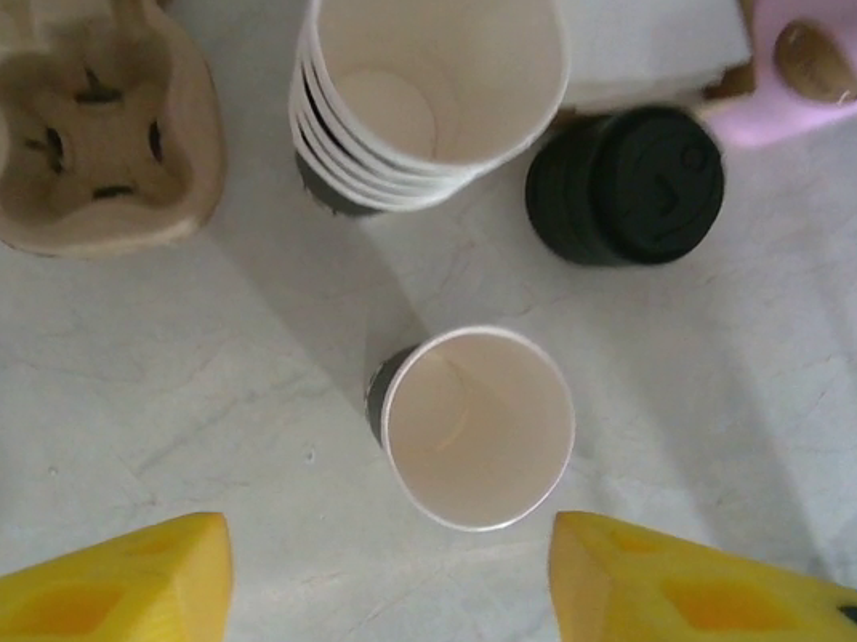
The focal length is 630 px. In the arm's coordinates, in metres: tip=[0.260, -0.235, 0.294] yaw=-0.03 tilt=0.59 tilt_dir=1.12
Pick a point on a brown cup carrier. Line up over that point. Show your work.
Brown cup carrier: pixel (85, 151)
Going straight down, the gripper lands at: (258, 408)
Error right in the picture ≈ -0.087 m
Error up in the picture ≈ 0.128 m
Picture right, in the arm's axes = (cos(yaw), sin(yaw)) = (cos(-0.03), sin(-0.03)) = (1.000, -0.030)
Picture up, in the arm's axes = (-sin(yaw), cos(yaw)) = (0.030, 1.000)
Move = error right * picture right + error up * picture up = -0.087 * (1.000, -0.030) + 0.128 * (0.030, 1.000) = (-0.083, 0.131) m
Goal = tip + move = (0.260, -0.235) + (-0.083, 0.131) = (0.177, -0.104) m
Length of the move = sqrt((-0.083)^2 + 0.131^2) = 0.155 m
Already lined up (within 0.02 m)? 0.155 >= 0.02, so no
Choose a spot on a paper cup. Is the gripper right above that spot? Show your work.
Paper cup: pixel (470, 407)
Going straight down, the gripper lands at: (258, 408)
Error right in the picture ≈ 0.126 m
Error up in the picture ≈ -0.002 m
Picture right, in the arm's axes = (cos(yaw), sin(yaw)) = (cos(-0.03), sin(-0.03)) = (1.000, -0.030)
Picture up, in the arm's axes = (-sin(yaw), cos(yaw)) = (0.030, 1.000)
Move = error right * picture right + error up * picture up = 0.126 * (1.000, -0.030) + (-0.002) * (0.030, 1.000) = (0.126, -0.006) m
Goal = tip + move = (0.260, -0.235) + (0.126, -0.006) = (0.386, -0.241) m
Length of the move = sqrt(0.126^2 + (-0.006)^2) = 0.126 m
Lined up (within 0.02 m)? 0.126 >= 0.02, so no
